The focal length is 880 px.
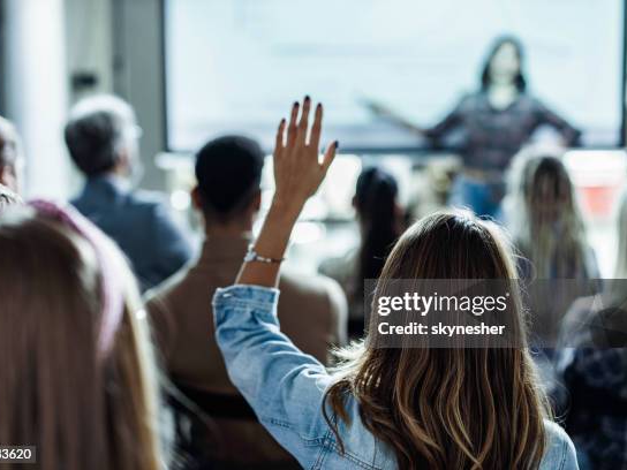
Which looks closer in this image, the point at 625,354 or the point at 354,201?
the point at 625,354

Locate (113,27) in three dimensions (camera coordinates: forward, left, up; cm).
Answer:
(489, 111, 116)

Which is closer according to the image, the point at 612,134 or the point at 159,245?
the point at 159,245

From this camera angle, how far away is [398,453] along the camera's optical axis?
1059 millimetres

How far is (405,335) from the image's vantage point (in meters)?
1.10

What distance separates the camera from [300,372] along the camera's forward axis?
44.6 inches

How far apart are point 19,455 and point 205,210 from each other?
4.05 ft

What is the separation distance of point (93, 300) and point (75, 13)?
14.2ft

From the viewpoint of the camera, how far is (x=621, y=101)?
14.6 feet

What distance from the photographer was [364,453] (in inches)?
42.5

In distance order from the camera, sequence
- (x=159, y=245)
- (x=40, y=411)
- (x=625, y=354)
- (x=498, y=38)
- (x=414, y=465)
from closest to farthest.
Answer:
(x=40, y=411)
(x=414, y=465)
(x=625, y=354)
(x=159, y=245)
(x=498, y=38)

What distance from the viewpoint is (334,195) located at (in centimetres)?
503

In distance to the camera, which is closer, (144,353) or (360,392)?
(144,353)

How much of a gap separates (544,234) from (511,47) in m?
2.04

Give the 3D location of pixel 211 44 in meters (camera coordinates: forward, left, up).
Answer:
(4.53, 0.53, 0.98)

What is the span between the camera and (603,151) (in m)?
4.48

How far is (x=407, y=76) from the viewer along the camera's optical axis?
4.51m

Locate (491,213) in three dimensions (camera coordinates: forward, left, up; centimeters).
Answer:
(433, -87, 10)

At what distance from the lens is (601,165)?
502 centimetres

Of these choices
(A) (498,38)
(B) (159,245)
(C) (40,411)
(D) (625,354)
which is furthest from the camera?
(A) (498,38)

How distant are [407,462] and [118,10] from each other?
14.0ft

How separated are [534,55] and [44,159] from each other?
98.1 inches

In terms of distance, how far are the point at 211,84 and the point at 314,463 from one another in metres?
3.64
